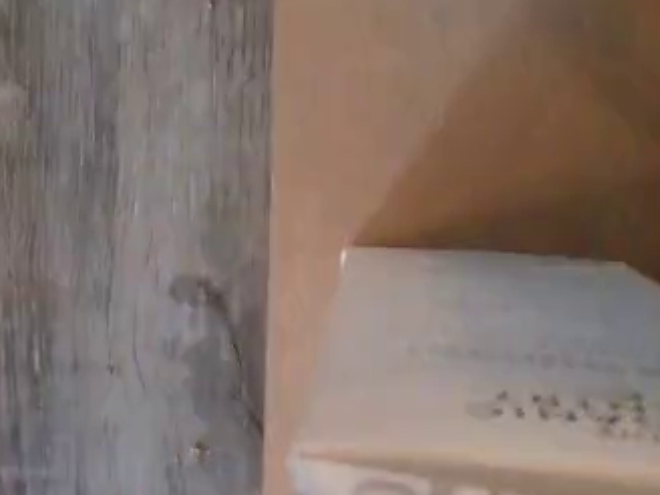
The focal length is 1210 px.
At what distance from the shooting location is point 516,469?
10.8 centimetres

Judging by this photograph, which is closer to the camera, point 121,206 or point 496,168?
point 496,168

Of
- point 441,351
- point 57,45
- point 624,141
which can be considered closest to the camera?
point 441,351

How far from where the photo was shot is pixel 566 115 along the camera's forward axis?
288 millimetres

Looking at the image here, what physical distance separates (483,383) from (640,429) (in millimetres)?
22

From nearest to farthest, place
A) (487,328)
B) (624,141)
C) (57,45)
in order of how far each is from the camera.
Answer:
(487,328)
(624,141)
(57,45)

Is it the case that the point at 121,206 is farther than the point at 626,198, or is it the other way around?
the point at 121,206

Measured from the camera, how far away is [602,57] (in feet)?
0.94

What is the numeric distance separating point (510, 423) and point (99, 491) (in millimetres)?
275

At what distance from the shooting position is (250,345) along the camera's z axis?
1.216ft

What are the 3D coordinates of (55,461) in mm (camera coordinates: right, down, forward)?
(-85, 66, 375)

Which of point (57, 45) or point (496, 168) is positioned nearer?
point (496, 168)

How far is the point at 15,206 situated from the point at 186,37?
73 mm

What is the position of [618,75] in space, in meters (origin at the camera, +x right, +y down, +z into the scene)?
(0.067, -0.040, 0.287)

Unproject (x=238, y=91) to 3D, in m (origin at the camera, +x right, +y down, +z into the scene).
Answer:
(-0.027, -0.047, 0.360)

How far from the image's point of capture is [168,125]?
1.184 ft

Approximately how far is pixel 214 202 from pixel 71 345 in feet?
0.20

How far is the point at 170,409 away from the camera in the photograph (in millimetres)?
373

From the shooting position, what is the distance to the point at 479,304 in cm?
20.1

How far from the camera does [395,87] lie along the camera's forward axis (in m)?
0.29

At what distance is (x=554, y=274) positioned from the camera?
251mm
